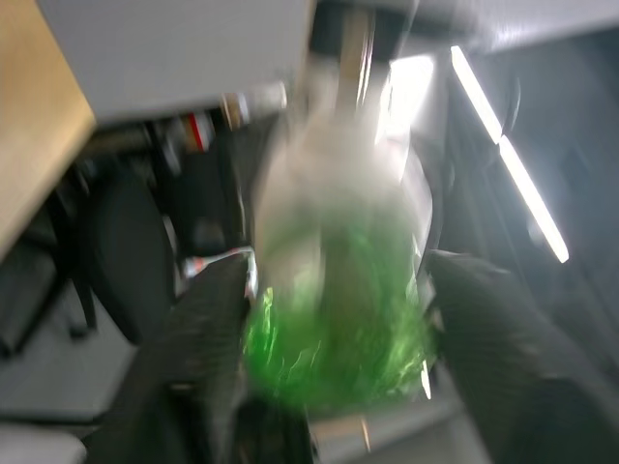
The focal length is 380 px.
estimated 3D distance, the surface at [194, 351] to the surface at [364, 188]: 0.057 meters.
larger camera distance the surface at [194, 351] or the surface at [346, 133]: The surface at [346, 133].
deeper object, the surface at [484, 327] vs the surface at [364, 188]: The surface at [364, 188].
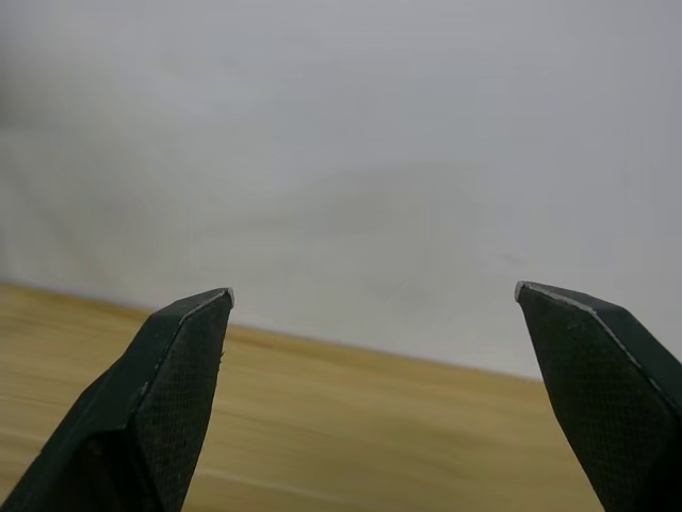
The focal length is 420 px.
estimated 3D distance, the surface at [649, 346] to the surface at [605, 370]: 0.009 meters.
